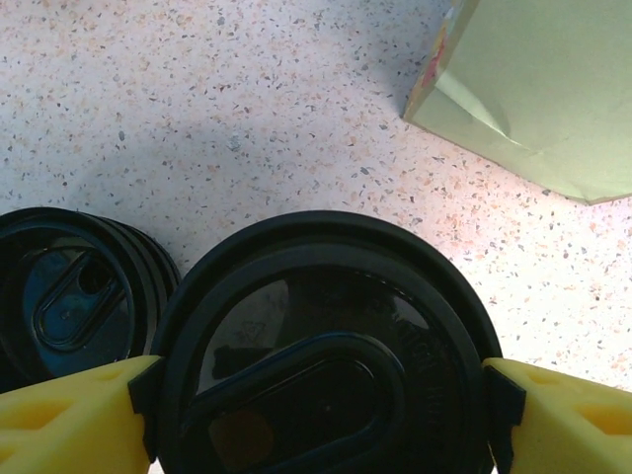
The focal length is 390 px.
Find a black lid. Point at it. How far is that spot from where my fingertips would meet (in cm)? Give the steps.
Where the fingertips would meet: at (321, 377), depth ≈ 9.3 cm
Black lid: at (317, 310), depth ≈ 8.4 cm
Forward = object depth − fingertip depth = 8.4 − 9.3 = -0.9 cm
Right of the fingertips ≈ -0.1 cm
Down from the fingertips ≈ -1.8 cm
Total distance = √(forward² + right² + down²) = √((-0.9)² + (-0.1)² + (-1.8)²) = 2.0 cm
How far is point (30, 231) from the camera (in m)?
0.15
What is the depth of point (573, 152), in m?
0.15
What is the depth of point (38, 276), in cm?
16.9
